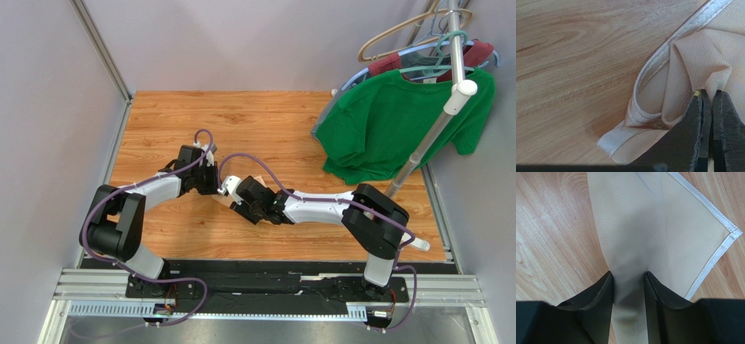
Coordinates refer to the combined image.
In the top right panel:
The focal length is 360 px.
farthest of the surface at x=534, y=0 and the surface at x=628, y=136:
the surface at x=628, y=136
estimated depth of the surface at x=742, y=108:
0.16 m
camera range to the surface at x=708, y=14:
0.16 m
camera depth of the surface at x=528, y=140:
0.16 m
